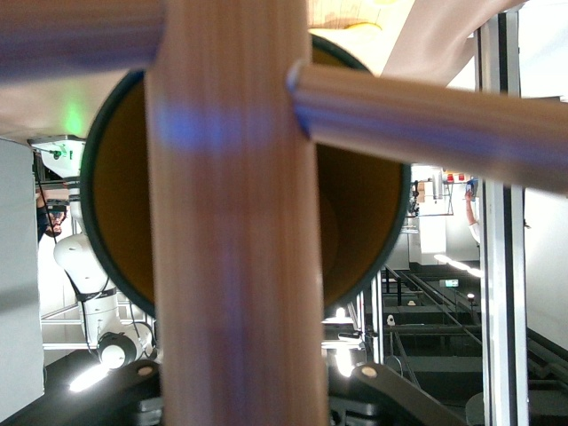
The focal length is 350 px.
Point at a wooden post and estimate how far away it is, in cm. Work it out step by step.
Location: (237, 272)
Edge pixels: (152, 217), (317, 209)
Size in the image = sqrt((317 - 152)^2 + (217 - 209)^2) = 165 px
Physical size: about 3.6 cm
Distance from the camera = focal length * physical size / size in the image = 350 * 3.6 / 165 = 7.6 cm
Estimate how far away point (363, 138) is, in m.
0.067
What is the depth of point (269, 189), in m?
0.072
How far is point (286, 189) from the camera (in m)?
0.073
